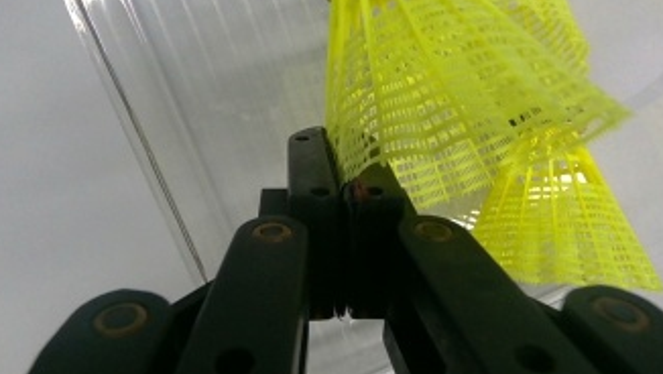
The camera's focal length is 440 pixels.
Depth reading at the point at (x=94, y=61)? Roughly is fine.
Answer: approx. 15 cm
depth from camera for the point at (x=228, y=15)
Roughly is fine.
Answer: approx. 16 cm
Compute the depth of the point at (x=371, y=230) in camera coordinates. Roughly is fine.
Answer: approx. 9 cm
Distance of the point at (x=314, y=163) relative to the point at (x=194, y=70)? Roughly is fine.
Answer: approx. 9 cm
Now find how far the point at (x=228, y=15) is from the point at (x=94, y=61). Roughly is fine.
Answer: approx. 5 cm
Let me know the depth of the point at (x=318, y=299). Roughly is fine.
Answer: approx. 9 cm
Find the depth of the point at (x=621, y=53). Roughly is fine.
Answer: approx. 20 cm
